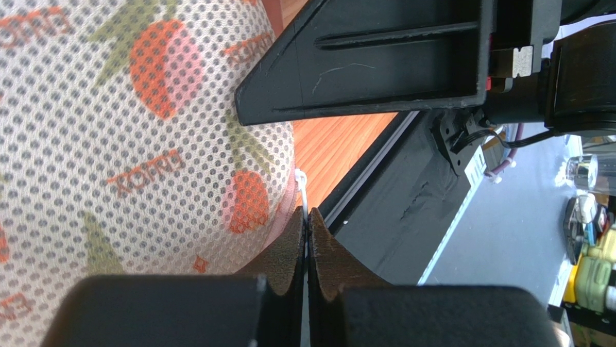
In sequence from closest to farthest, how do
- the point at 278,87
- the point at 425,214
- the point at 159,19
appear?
the point at 278,87, the point at 159,19, the point at 425,214

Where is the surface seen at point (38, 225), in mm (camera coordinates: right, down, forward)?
(-107, 20, 132)

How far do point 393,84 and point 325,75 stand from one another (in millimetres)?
24

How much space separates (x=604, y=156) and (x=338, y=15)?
0.70m

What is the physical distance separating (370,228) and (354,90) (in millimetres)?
178

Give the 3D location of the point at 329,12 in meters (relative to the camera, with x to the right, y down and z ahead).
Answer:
(0.007, -0.052, 0.107)

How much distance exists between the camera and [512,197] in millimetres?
462

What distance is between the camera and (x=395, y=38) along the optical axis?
108 mm

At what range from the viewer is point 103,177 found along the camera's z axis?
140 mm

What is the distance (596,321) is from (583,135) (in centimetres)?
443.2

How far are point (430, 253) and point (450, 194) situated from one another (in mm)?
67

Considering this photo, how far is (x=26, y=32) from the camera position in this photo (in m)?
0.12

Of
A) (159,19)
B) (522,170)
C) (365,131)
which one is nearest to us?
(159,19)

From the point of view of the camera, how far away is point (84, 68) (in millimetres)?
133

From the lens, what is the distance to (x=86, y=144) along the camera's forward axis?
0.450 feet

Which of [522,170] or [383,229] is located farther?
[522,170]

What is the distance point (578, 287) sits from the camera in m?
3.34

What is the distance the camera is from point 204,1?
146mm

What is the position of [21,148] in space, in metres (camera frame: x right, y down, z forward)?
(-0.109, -0.010, 0.126)

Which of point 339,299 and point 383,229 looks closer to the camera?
point 339,299

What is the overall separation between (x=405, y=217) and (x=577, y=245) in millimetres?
615

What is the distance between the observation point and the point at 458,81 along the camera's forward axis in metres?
0.11

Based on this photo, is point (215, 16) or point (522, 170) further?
point (522, 170)
